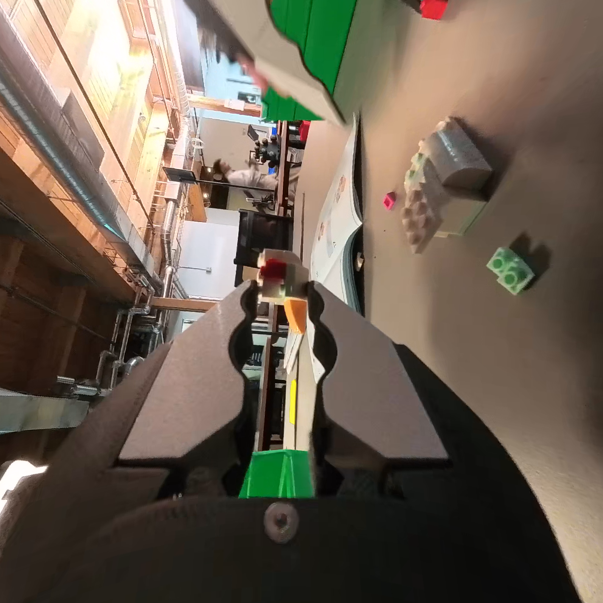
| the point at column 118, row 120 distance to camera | 488.1 centimetres |
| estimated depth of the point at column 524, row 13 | 11.7 centimetres |
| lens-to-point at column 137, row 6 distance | 506.6 centimetres |
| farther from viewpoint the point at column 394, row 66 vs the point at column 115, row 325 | the point at column 115, row 325 |
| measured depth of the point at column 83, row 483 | 5.5 centimetres |
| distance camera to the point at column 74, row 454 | 6.0 centimetres |
